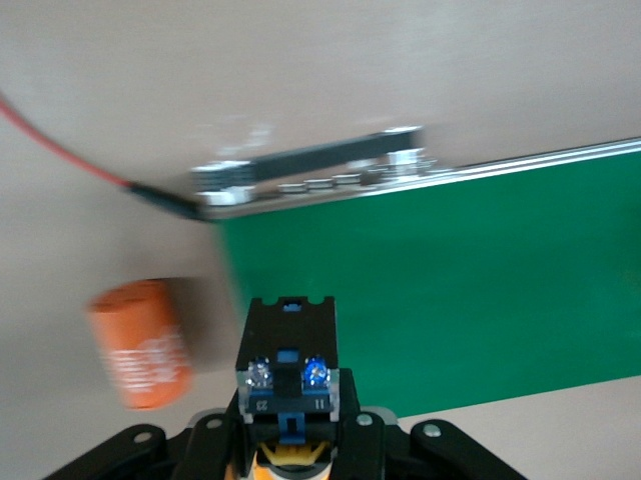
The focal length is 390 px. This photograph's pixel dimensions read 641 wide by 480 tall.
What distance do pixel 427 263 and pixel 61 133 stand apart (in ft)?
0.783

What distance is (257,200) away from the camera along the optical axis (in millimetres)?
202

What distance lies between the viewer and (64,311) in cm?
28.6

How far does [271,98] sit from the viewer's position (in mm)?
244

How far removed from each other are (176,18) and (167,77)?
33 millimetres

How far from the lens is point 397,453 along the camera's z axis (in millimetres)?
108

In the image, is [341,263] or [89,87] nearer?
[341,263]

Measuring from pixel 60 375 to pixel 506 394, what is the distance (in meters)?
0.330

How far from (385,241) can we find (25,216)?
9.44 inches

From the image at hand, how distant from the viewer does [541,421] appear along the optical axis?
0.353 metres

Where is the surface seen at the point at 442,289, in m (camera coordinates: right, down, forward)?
(0.068, 0.026, 0.222)

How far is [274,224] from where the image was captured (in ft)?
0.667

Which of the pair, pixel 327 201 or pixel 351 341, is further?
pixel 351 341

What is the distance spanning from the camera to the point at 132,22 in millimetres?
225

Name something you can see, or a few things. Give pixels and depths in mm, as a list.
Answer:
- yellow button (293, 454): 115 mm

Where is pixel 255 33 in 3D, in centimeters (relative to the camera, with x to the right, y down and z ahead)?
(-4.1, -12.7, 23.1)

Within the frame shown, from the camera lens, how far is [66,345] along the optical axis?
0.295 metres

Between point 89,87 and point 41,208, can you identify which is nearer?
point 89,87
